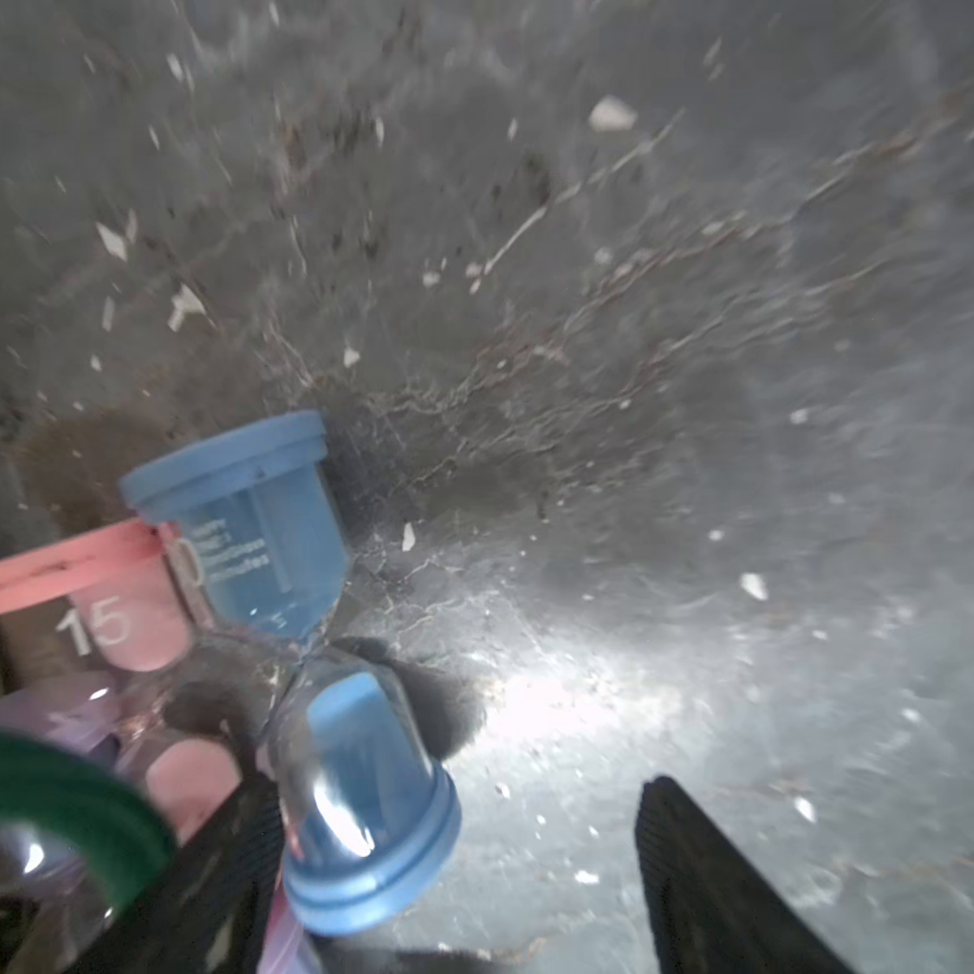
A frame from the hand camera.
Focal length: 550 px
Operator: How far must the fingertips go to be at the blue hourglass near <263, 539> (mm)?
Robot: 63
